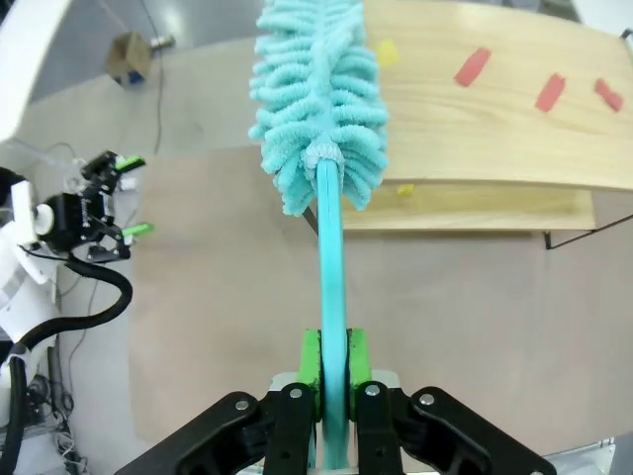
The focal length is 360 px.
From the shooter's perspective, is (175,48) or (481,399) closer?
(481,399)

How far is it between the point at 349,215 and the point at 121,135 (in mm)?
1836

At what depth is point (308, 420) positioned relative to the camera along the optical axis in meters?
0.091

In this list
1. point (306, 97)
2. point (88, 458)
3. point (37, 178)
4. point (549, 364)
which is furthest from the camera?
point (37, 178)

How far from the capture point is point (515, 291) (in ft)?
1.812

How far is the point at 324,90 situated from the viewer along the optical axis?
141 millimetres

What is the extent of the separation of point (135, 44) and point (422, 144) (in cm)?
213.1

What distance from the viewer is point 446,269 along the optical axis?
22.69 inches

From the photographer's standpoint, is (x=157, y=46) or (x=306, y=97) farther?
(x=157, y=46)

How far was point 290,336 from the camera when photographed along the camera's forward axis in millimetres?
595

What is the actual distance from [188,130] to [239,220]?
128.6cm

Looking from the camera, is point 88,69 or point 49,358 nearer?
point 49,358

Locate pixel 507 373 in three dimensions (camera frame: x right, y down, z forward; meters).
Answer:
(0.335, 0.223, 0.533)

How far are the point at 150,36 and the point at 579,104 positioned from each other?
7.737 ft

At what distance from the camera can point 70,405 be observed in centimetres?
156.3

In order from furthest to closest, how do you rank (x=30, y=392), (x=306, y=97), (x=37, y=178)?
(x=37, y=178) → (x=30, y=392) → (x=306, y=97)

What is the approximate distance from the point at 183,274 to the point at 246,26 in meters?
1.715

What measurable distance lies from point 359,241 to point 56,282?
189.8 cm

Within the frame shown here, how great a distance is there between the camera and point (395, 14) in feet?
0.943

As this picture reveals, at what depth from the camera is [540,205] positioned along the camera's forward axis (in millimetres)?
414

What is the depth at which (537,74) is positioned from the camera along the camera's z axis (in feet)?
0.845

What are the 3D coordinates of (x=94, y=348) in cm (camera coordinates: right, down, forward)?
(-116.6, 54.6, 158.3)

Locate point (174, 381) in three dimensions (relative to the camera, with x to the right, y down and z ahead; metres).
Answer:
(-0.267, 0.258, 0.609)
